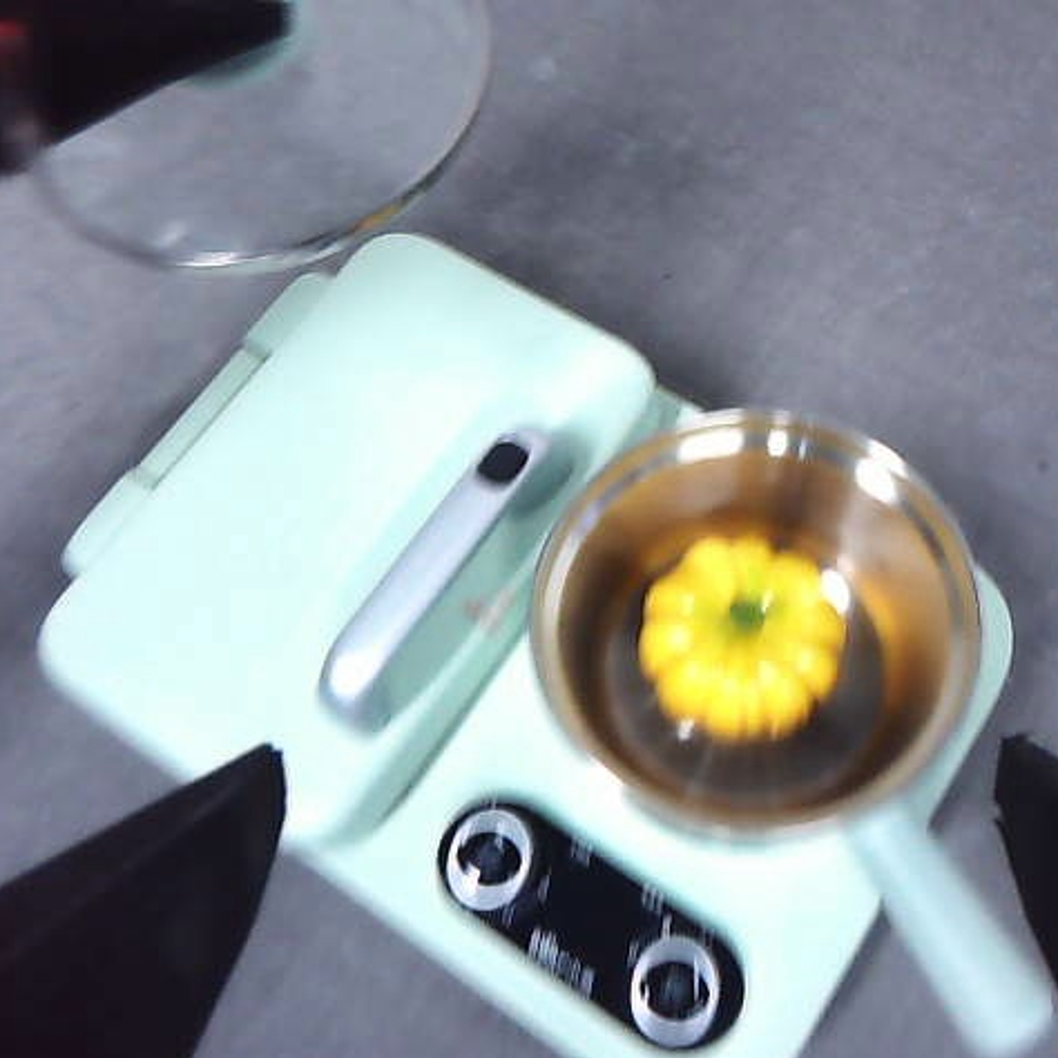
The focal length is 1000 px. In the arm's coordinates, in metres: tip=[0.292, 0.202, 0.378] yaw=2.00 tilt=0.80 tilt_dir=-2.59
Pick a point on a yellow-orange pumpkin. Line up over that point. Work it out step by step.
Yellow-orange pumpkin: pixel (744, 630)
Where the gripper would land: (729, 919)
Offset right in the picture ≈ 0.010 m
Offset up in the picture ≈ 0.097 m
Picture right, in the arm's axes = (cos(yaw), sin(yaw)) = (cos(2.00), sin(2.00)) = (-0.416, 0.909)
Picture up, in the arm's axes = (-sin(yaw), cos(yaw)) = (-0.909, -0.416)
Move = offset right · picture right + offset up · picture up = 0.010 · (-0.416, 0.909) + 0.097 · (-0.909, -0.416) = (-0.092, -0.031) m
New position = tip + move = (0.292, 0.202) + (-0.092, -0.031) = (0.200, 0.171) m
Length of the move = √((-0.092)² + (-0.031)²) = 0.097 m
Lined up before moving (within 0.02 m)? 0.097 ≥ 0.02, so no
